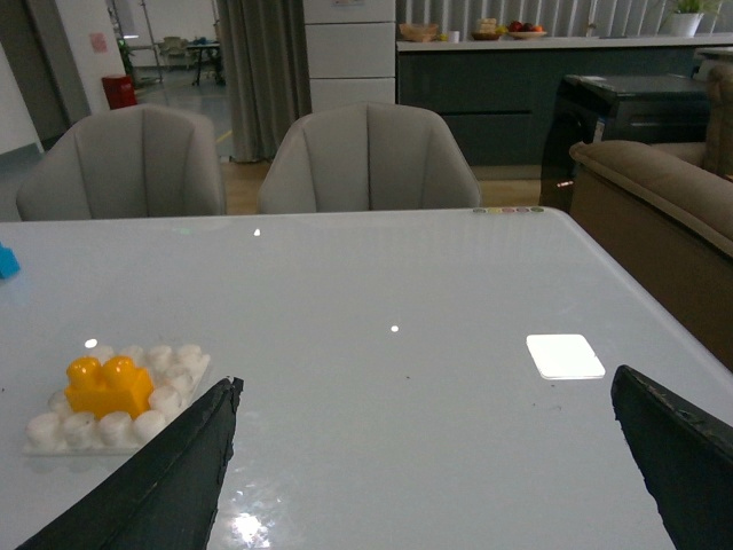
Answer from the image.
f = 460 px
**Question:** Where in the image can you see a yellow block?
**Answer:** [109, 386]

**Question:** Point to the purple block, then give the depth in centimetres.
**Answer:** can't see any purple block

